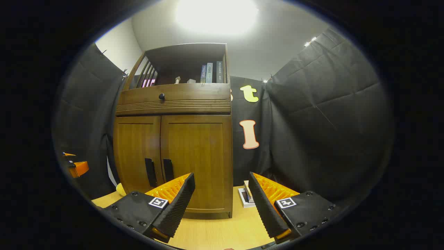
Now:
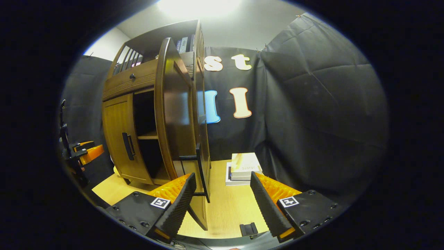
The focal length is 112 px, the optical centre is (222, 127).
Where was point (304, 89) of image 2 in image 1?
[308, 121]
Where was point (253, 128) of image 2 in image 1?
[258, 158]
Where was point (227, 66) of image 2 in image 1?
[237, 97]
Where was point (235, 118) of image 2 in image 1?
[244, 149]
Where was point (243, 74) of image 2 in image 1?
[251, 106]
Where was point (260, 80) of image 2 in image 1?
[265, 112]
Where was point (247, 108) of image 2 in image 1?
[255, 140]
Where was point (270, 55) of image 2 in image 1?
[276, 87]
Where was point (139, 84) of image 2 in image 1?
[170, 108]
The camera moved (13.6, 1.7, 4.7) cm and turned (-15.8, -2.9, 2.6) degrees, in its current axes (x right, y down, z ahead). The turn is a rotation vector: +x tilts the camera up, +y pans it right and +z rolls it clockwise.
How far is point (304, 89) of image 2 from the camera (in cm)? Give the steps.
Same point in image 1: (308, 121)
Lens distortion: too large to triangulate
Depth by eye ≈ 48.5 cm
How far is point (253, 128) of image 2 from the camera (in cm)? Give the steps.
Same point in image 1: (258, 158)
Lens distortion: too large to triangulate
Depth by eye ≈ 102.7 cm
